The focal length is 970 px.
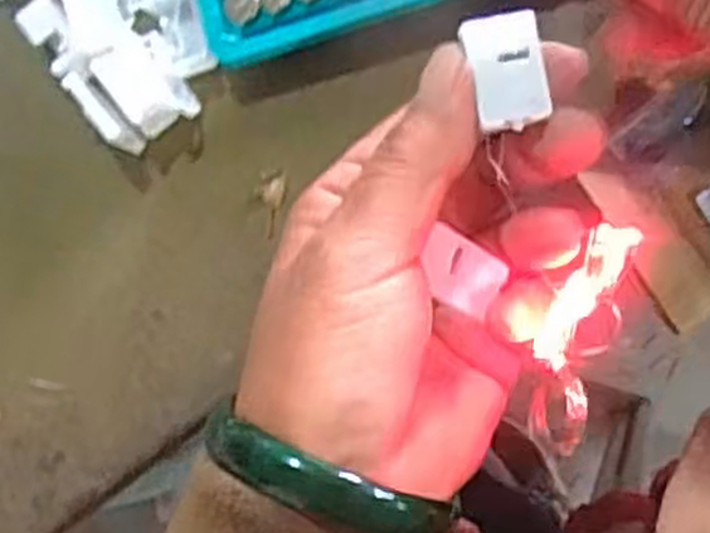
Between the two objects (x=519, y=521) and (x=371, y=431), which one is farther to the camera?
(x=519, y=521)

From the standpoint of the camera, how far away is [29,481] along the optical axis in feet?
1.17

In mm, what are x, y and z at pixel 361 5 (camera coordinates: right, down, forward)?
(3, -80, 316)

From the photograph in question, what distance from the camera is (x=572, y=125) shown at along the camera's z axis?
24.1cm

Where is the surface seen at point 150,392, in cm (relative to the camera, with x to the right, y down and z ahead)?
(-6.8, 4.3, 34.2)

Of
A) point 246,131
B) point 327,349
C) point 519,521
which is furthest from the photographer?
point 519,521

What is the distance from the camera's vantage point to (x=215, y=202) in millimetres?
342

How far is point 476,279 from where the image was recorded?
0.26 meters

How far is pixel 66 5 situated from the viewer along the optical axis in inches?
13.42

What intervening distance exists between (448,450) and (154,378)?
0.13 meters

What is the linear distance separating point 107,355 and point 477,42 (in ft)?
0.57

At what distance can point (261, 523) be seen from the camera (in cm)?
23.2

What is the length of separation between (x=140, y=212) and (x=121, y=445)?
7.9 centimetres

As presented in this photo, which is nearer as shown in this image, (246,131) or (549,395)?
(549,395)

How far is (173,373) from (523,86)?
6.39 inches

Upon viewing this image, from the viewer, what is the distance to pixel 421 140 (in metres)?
0.24

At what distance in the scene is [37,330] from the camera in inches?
14.15

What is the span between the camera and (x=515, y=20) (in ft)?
0.81

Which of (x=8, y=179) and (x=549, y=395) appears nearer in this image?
(x=549, y=395)

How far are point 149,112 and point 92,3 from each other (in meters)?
0.04

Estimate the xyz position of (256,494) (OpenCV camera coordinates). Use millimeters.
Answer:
(-23, 54, 233)

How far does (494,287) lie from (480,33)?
0.07m

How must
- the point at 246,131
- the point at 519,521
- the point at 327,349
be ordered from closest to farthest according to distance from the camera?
the point at 327,349 → the point at 246,131 → the point at 519,521
